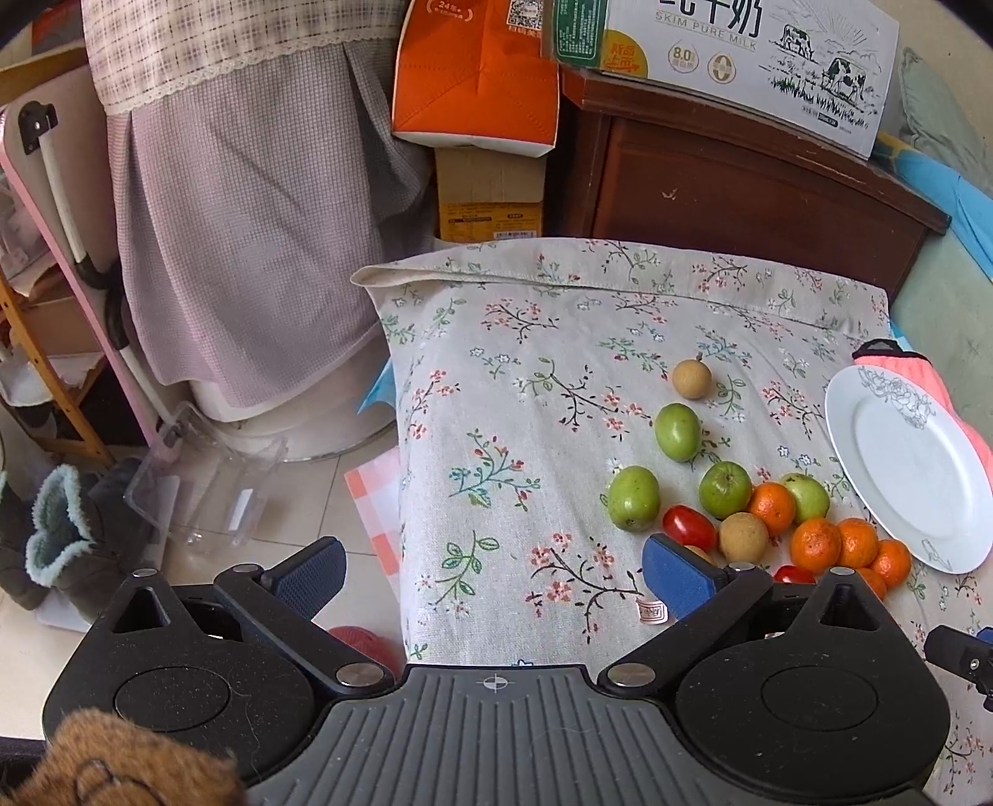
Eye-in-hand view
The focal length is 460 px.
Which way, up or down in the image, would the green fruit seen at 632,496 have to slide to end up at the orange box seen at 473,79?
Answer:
Up
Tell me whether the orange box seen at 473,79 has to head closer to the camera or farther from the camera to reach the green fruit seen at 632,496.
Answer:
Closer
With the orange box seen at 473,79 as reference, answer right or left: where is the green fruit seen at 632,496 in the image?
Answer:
Right
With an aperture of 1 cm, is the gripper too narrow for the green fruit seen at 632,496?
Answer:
Yes
